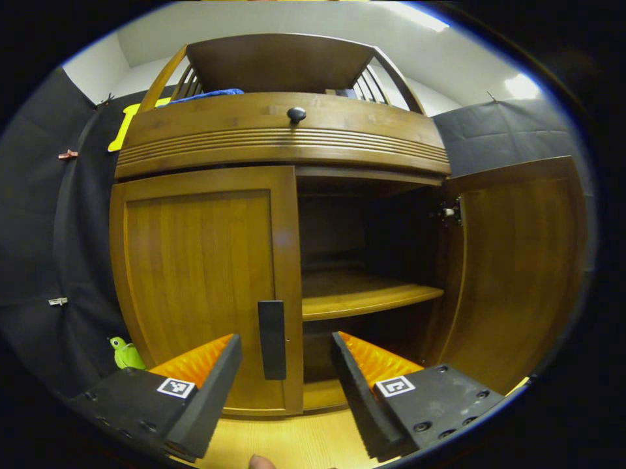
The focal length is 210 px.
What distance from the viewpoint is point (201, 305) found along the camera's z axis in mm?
238

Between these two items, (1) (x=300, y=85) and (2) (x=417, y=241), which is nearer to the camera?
(2) (x=417, y=241)

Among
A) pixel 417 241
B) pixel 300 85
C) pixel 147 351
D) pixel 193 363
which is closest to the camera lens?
pixel 193 363

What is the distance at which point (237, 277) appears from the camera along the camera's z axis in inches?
9.78

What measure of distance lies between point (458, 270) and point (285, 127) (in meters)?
0.370

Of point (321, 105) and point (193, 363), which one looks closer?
point (193, 363)

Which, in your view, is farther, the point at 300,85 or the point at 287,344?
the point at 300,85

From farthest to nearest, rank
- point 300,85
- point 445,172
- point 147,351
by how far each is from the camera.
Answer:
point 300,85 → point 445,172 → point 147,351

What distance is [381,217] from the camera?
0.564m

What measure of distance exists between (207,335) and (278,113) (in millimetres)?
386

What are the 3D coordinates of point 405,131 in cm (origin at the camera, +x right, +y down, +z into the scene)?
(16.7, -19.9, 29.5)

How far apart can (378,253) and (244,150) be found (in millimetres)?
479

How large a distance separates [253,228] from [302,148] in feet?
0.454

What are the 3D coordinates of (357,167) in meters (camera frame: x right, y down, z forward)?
(0.066, -0.110, 0.283)

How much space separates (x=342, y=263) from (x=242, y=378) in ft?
1.517

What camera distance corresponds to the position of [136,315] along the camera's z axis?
0.209 m

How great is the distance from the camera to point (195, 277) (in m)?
0.236

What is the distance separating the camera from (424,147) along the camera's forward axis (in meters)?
0.300

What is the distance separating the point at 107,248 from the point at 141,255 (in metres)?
0.593

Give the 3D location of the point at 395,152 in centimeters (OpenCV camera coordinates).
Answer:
(13.3, -14.3, 28.6)

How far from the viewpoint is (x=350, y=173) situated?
0.281 meters

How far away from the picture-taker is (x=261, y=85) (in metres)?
0.591

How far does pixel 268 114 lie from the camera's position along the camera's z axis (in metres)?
0.254
